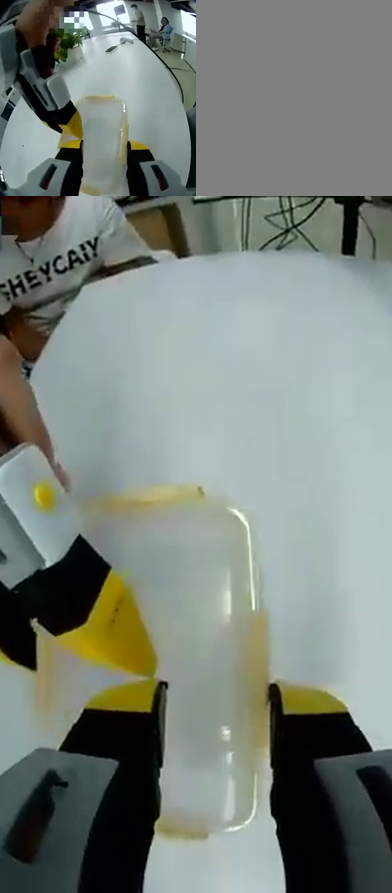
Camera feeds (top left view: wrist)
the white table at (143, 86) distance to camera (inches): 10
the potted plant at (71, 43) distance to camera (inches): 17
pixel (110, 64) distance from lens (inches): 16
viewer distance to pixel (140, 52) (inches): 17
